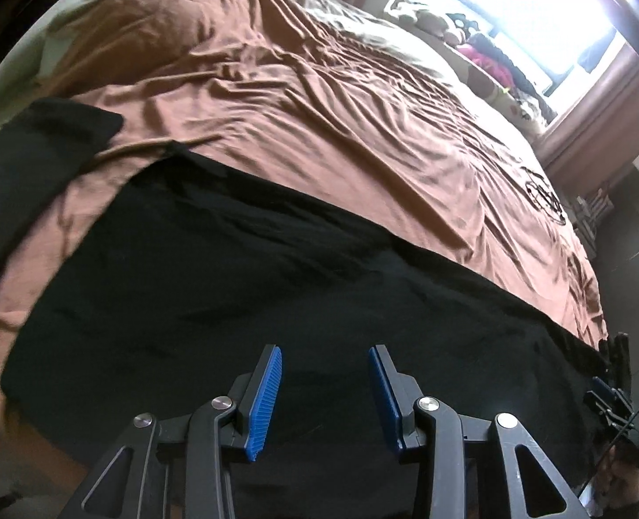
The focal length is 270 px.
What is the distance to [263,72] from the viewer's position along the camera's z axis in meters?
0.372

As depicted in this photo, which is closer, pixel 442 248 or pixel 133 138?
pixel 133 138

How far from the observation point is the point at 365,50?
63.2cm

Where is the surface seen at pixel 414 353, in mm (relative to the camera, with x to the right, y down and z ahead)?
(76, 75, 197)

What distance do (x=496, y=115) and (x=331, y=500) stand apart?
4.834 feet

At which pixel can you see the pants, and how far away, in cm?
(231, 283), 17.5 cm

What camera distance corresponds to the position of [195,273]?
0.552 ft

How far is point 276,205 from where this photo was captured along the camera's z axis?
22.9cm

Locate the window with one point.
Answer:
(517, 19)

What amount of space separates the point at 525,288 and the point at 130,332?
1.663ft

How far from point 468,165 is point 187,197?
0.489 meters

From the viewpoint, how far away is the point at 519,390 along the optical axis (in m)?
0.211

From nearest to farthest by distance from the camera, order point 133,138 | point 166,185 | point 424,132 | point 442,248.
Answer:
point 166,185 → point 133,138 → point 442,248 → point 424,132

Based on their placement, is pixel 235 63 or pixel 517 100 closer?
pixel 235 63

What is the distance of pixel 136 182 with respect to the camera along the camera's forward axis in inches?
7.20

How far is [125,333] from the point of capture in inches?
5.16

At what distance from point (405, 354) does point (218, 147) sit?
0.271 m

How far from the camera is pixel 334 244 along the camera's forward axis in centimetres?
22.8

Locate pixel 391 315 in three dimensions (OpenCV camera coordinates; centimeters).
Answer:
(5.8, 4.5, 20.8)

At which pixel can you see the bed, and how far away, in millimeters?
(319, 106), 364 millimeters
